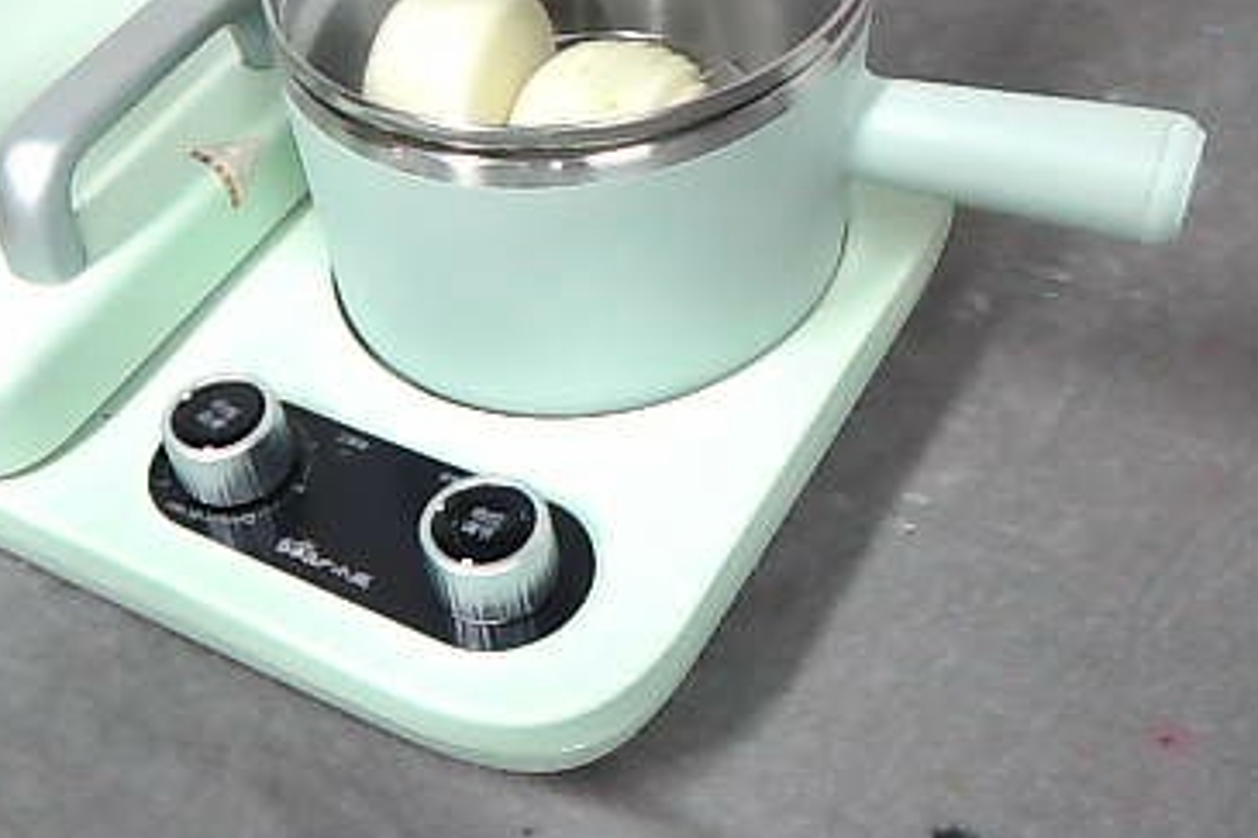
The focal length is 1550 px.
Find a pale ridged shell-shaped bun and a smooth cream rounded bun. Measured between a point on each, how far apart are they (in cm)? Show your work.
Pale ridged shell-shaped bun: at (611, 81), depth ≈ 41.3 cm
Smooth cream rounded bun: at (456, 50), depth ≈ 42.5 cm
Offset in the image plane ≈ 4.3 cm
Depth offset = 42.5 - 41.3 = 1.2 cm
Distance = sqrt(offset in the image plane^2 + depth offset^2) = sqrt(4.3^2 + 1.2^2) = 4.5 cm
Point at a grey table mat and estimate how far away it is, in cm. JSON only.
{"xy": [1156, 663], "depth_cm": 40.8}
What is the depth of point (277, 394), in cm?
45.0
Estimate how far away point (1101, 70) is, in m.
0.563
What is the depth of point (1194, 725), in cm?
39.5
